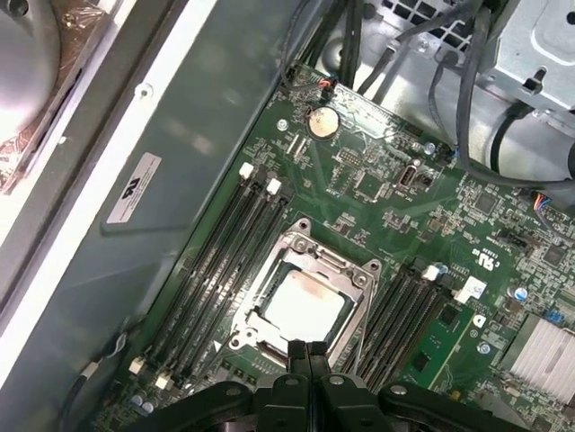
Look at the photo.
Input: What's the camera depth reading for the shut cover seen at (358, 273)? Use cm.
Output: about 23.8 centimetres
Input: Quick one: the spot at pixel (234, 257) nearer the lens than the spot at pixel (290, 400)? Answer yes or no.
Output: no
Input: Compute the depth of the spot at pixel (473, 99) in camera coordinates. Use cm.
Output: about 25.3 centimetres
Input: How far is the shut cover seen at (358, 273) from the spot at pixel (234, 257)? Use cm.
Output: about 8.4 centimetres
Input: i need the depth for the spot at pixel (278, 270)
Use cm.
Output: about 24.1 centimetres
